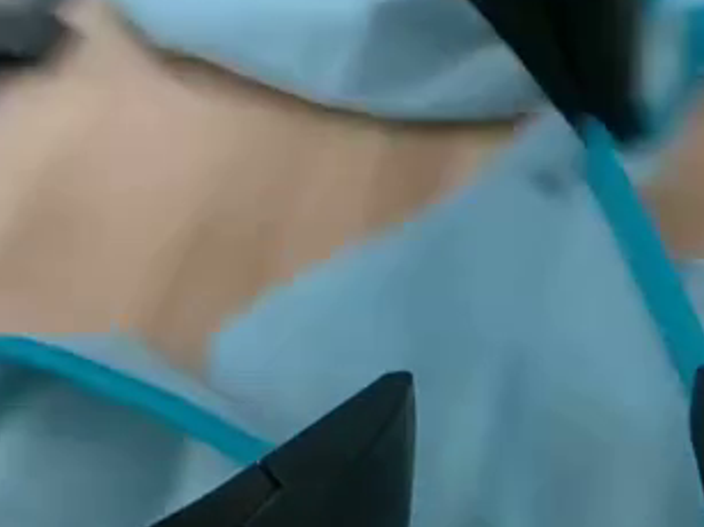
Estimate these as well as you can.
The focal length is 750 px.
Pixel column 647, row 170 sits deeper in the scene than pixel column 656, row 461, by 0.061 m.
Pixel column 157, row 438 appears at a camera distance of 0.185 m.
Measured from the camera, pixel column 159, row 90 is 0.284 m away.
Along the camera's viewing axis, pixel column 262, row 244 is 0.222 m out.
